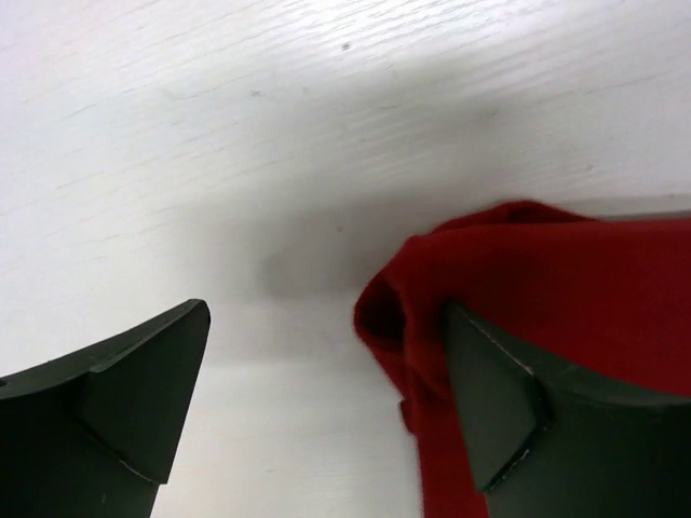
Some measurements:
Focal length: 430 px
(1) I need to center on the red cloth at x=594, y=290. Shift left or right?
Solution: right
